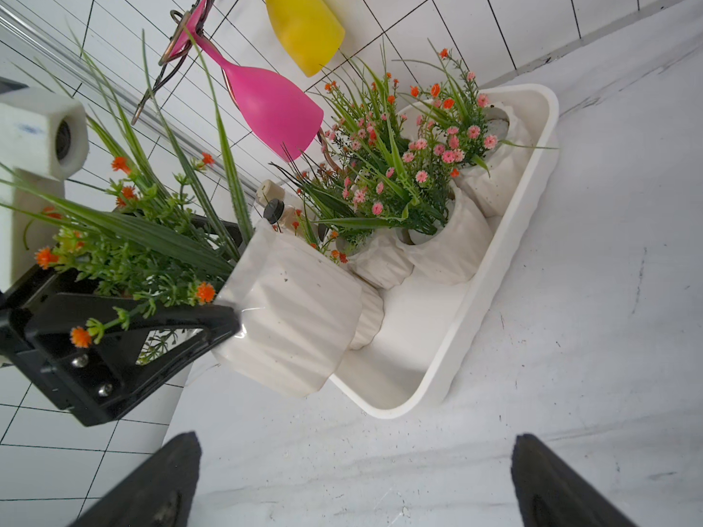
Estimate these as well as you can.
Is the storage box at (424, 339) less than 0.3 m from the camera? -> No.
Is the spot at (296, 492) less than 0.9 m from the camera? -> Yes.
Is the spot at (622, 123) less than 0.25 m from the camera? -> No.
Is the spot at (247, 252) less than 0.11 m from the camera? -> No.
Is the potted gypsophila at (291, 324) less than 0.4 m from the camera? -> Yes.
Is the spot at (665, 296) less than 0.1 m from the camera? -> No.
